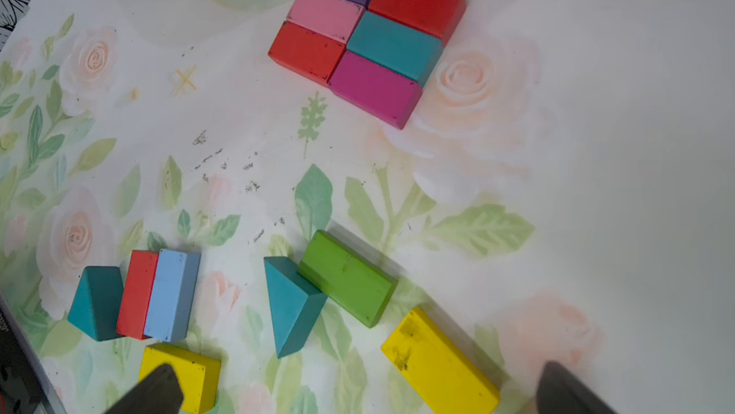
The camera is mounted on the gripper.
Q: Advance the TCP 7.5 centimetres along its approach direction: would it remain short of the green block at (335,269)?
A: Yes
Q: Estimate how much forward motion is left before the fingertips come level with the teal triangle at (295,297).
A: 10.3 centimetres
Q: If the end effector travels 9.9 centimetres straight along where it's pointed, does it stop short of the scuffed yellow block at (462,396)?
A: No
Q: Calculate the tool-frame translation, excluding approach, that aligns the gripper with the scuffed yellow block at (462,396).
A: Right 5.4 centimetres, then down 9.7 centimetres
Q: Is the green block at (335,269) right of the gripper or left of it?
A: Left
Q: Looking at this frame, should the TCP go left to align with the teal triangle at (295,297)?
A: Yes
